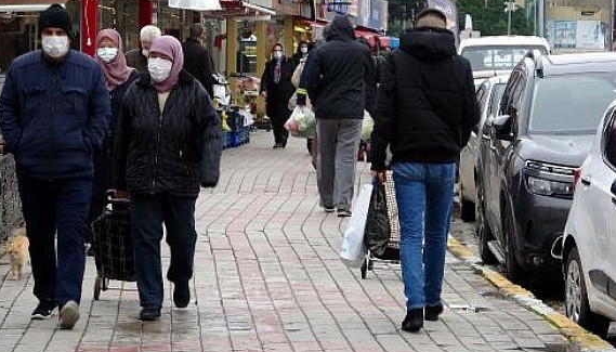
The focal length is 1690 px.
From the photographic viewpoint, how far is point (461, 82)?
380 inches

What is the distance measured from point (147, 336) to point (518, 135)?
15.5 feet

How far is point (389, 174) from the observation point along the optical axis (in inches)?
518

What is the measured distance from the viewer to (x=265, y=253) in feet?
44.5

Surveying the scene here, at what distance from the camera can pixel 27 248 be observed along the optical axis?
11834mm

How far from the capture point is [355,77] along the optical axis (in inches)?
657

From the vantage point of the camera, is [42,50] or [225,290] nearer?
[42,50]

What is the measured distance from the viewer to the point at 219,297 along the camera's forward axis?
11.1 metres

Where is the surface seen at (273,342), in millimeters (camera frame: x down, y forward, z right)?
(904, 9171, -188)

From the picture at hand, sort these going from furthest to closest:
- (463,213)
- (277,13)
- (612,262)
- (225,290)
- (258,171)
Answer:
(277,13)
(258,171)
(463,213)
(225,290)
(612,262)

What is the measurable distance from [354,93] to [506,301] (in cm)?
576

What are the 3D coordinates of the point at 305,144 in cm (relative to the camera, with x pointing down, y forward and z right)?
(-57, 3073, -4)

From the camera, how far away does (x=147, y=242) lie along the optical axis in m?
9.89

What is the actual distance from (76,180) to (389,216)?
2785 millimetres

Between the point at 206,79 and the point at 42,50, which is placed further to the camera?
the point at 206,79

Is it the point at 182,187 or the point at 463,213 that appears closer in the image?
the point at 182,187

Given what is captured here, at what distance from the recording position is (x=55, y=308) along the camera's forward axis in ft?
32.9

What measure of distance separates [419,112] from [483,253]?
5263 millimetres

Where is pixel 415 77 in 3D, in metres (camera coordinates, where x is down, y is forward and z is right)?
(-0.56, 9.59, 0.61)

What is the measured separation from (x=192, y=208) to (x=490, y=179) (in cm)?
507

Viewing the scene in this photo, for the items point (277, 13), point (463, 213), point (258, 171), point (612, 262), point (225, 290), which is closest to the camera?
point (612, 262)

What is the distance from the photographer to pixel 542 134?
515 inches

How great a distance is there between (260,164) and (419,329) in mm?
15796
